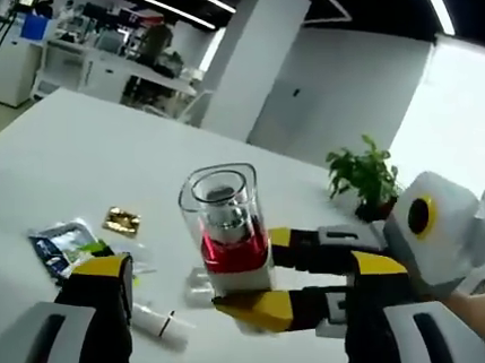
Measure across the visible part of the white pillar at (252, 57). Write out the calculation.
Real size: about 85.7 cm
Opposite edges: (220, 43), (278, 70)
Size in the image = sqrt((278 - 220)^2 + (70 - 43)^2) = 64 px
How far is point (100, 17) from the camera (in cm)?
415.7
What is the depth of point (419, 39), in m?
2.091
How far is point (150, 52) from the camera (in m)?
3.600
